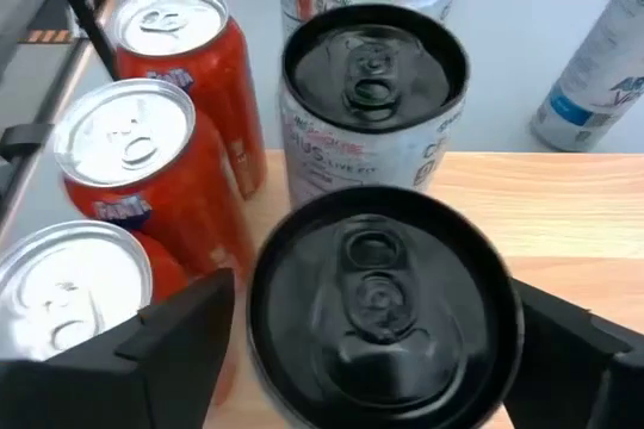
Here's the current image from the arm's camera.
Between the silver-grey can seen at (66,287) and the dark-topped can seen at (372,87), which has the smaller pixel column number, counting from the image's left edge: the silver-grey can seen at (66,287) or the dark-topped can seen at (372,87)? the silver-grey can
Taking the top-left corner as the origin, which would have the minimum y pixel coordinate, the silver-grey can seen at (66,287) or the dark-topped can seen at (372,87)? the dark-topped can
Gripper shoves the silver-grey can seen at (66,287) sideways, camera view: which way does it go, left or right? left
